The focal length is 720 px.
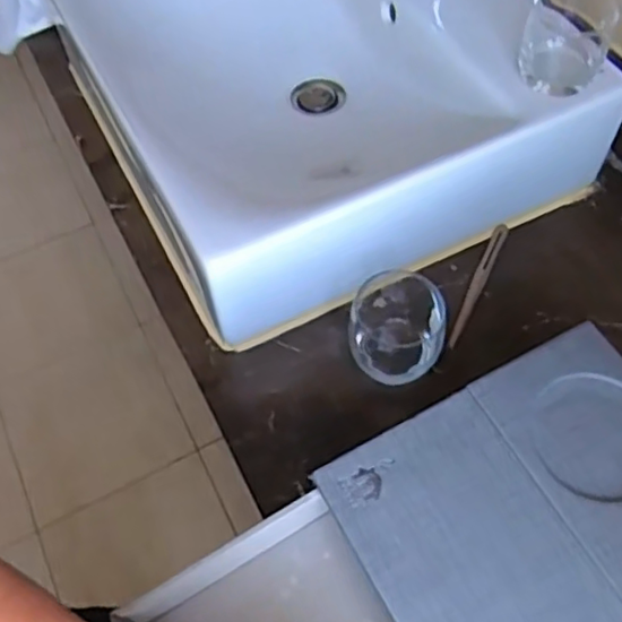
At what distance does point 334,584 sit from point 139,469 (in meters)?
0.872

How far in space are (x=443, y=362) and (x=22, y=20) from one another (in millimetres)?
681

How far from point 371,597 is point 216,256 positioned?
0.270 metres

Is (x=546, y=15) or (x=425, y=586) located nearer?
(x=425, y=586)

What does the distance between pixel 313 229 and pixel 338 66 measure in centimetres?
29.9

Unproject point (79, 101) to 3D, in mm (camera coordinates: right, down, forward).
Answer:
(-273, -248, 843)

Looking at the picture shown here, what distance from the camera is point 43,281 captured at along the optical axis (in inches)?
60.27

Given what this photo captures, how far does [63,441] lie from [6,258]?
45.0 cm

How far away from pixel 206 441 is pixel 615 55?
911mm

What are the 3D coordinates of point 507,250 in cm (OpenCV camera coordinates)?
(19.6, -6.1, 71.9)

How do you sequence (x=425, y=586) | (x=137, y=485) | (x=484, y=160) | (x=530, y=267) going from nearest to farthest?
(x=425, y=586), (x=484, y=160), (x=530, y=267), (x=137, y=485)

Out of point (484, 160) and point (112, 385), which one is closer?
point (484, 160)

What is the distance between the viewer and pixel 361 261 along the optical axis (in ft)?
2.132

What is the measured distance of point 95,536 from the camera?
4.159 feet

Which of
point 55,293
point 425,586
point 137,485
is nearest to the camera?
point 425,586

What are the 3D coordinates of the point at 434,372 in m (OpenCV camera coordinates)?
(0.109, 0.054, 0.638)

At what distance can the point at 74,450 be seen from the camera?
1.319m

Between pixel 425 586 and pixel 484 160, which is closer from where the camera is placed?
pixel 425 586

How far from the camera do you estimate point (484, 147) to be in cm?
61.8

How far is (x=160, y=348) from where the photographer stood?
1.366 meters

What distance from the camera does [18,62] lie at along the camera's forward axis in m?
1.683

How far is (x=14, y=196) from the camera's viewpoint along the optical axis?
1570mm

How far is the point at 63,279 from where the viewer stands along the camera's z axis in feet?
5.026
